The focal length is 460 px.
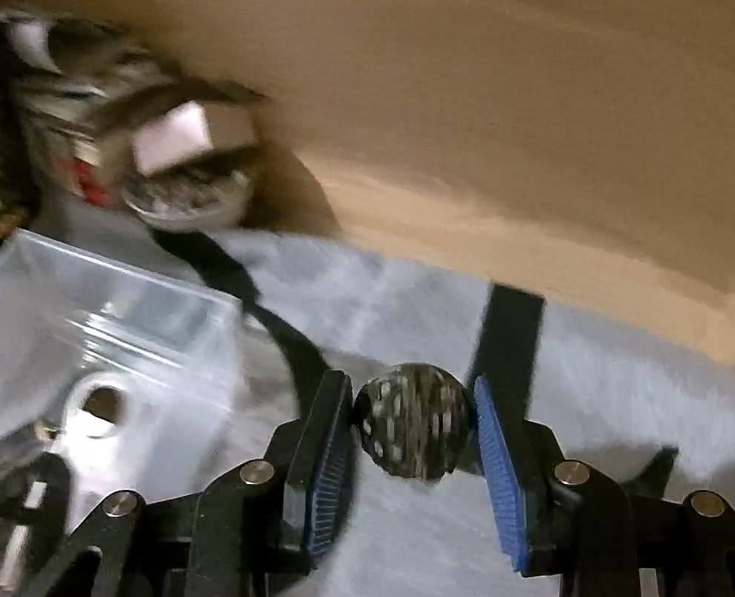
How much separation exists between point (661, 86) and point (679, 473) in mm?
248

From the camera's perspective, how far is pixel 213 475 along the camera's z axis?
21.8 centimetres

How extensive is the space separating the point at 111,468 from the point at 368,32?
30.3 centimetres

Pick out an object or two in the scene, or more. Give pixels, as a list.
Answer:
- bin [13,288]

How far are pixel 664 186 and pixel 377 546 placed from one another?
0.960 feet

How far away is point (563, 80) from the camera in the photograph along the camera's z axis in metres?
0.25

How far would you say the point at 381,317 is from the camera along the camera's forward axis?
0.30 metres

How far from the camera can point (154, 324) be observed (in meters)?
0.24

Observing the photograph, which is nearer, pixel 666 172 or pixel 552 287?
pixel 666 172

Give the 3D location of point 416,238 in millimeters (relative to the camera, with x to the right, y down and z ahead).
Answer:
(40, -49, 371)

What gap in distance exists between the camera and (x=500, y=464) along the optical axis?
8.4 cm

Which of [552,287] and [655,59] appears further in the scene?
[552,287]

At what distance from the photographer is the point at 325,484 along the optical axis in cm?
8.1

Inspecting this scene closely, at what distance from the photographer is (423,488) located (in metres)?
0.22

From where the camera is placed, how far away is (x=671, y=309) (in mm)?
322

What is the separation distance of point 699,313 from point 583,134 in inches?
7.37

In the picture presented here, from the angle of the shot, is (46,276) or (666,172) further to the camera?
(666,172)

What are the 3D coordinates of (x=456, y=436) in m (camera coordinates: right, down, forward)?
(0.021, 0.034, 0.107)
